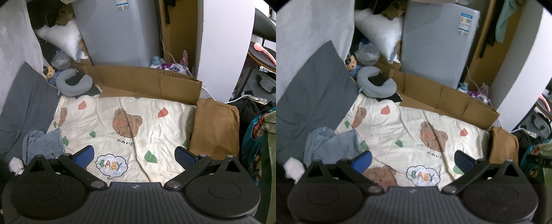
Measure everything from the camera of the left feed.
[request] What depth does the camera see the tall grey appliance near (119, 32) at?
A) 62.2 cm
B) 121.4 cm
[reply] A
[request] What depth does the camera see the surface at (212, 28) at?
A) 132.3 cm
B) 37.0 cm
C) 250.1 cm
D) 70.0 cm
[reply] B
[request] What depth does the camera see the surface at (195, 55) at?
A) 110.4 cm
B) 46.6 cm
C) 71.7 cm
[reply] C
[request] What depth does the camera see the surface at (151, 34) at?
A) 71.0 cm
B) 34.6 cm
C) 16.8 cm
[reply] A
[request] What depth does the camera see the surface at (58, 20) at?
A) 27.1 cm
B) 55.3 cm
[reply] B
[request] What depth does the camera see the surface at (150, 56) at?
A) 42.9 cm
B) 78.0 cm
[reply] B
